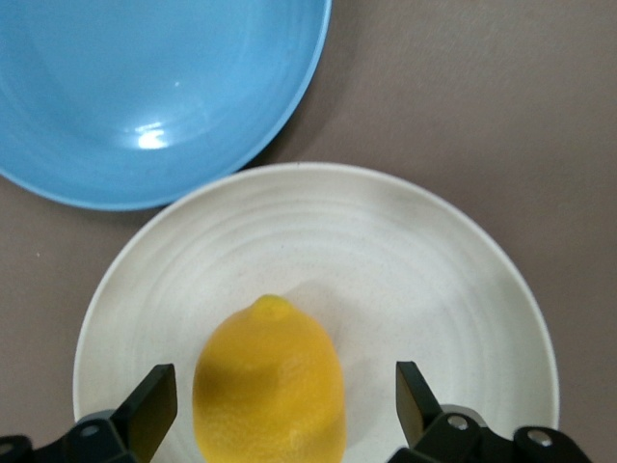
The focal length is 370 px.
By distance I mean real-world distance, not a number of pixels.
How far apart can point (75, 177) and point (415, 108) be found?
0.165m

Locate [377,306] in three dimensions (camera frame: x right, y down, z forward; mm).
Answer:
(32, 36, 182)

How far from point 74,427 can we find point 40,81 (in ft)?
0.537

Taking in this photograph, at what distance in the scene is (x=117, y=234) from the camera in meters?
0.198

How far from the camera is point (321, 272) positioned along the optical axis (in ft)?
0.600

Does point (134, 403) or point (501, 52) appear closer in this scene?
point (134, 403)

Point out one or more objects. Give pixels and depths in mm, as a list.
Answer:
- beige-pink plate [405,251]: 172 mm
- lemon [270,392]: 136 mm

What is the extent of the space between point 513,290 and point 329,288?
8.2 cm

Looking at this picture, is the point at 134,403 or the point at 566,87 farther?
the point at 566,87

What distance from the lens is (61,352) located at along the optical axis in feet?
0.681

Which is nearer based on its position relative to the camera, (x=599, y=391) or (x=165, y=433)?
(x=165, y=433)

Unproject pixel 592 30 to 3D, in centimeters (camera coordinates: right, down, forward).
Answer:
(13.3, -9.6, 17.5)

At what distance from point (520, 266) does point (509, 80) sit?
92 millimetres

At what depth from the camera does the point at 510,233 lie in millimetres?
187

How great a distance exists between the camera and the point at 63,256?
202 mm

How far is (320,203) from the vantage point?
0.170 meters

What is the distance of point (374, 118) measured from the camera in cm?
18.6

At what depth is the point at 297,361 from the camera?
0.142m
